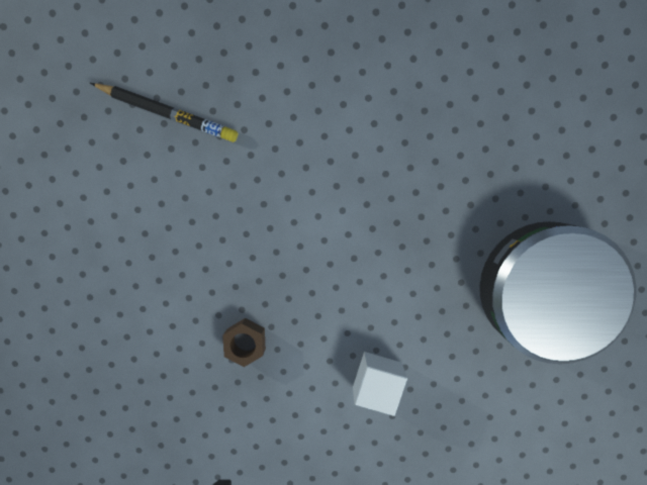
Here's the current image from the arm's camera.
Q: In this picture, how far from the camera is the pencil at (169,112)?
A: 30.0 centimeters
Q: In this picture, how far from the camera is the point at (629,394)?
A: 32.7 centimeters
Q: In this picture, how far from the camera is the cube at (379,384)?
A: 30.1 centimeters
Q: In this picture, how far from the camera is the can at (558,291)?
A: 28.3 centimeters
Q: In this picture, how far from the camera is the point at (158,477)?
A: 34.2 centimeters
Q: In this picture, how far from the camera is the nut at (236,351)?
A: 32.0 centimeters
